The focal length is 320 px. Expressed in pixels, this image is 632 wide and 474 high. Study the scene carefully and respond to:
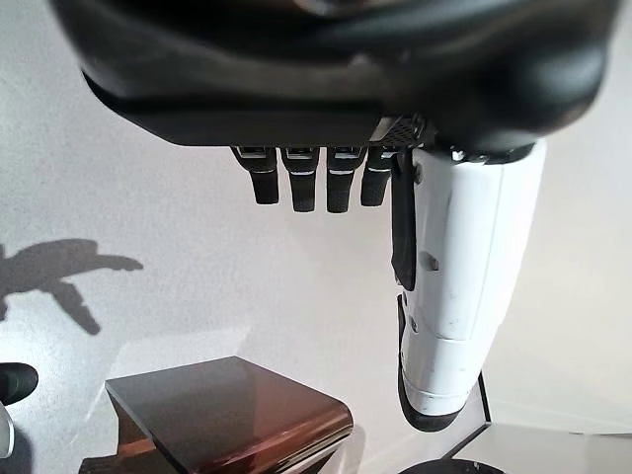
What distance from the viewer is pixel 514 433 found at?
1448mm

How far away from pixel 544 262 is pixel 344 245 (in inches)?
35.99

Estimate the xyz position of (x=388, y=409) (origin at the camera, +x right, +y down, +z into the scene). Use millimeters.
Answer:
(232, 631, 1131)

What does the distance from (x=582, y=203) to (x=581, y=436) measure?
3.220ft

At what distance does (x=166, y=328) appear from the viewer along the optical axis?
678mm

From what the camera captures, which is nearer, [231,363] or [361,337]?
[231,363]

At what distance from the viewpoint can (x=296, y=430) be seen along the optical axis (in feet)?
1.422

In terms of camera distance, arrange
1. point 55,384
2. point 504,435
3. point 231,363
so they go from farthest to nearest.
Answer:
point 504,435 > point 231,363 > point 55,384

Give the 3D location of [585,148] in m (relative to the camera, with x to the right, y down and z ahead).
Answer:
(1.017, -0.328, 1.223)

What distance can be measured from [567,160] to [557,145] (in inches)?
2.88

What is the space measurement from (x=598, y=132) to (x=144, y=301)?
159.8 centimetres

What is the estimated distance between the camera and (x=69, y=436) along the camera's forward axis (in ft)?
1.746

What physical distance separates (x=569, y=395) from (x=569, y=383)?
0.176 ft

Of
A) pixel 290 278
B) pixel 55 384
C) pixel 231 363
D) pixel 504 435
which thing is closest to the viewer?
pixel 55 384

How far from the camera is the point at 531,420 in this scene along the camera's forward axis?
146.1cm

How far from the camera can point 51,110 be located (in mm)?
622

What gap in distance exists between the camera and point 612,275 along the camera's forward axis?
1210 millimetres

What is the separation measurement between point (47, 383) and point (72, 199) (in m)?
0.328

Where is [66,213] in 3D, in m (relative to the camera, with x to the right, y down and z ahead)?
(-0.488, -0.036, 0.601)

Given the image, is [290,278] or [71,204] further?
[290,278]

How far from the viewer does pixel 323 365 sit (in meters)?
0.965

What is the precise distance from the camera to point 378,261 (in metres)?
1.286

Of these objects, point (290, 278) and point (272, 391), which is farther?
point (290, 278)
